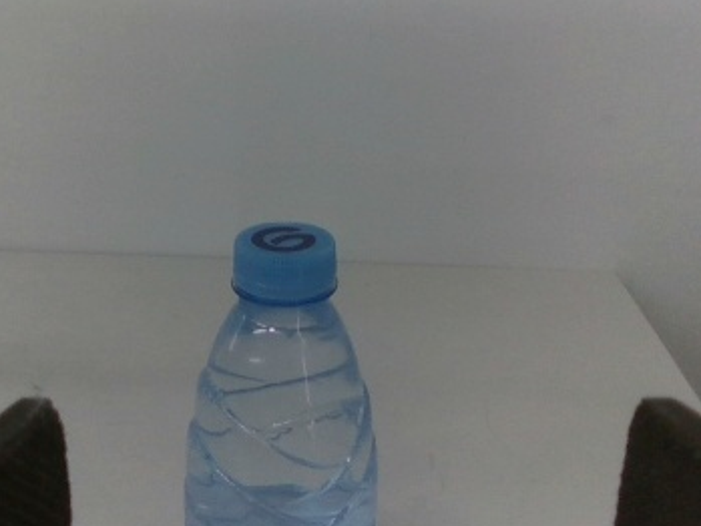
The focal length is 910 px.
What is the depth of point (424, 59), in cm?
60.5
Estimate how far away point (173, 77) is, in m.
0.616
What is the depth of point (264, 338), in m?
0.264
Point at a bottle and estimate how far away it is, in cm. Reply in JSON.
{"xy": [282, 448], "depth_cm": 26.8}
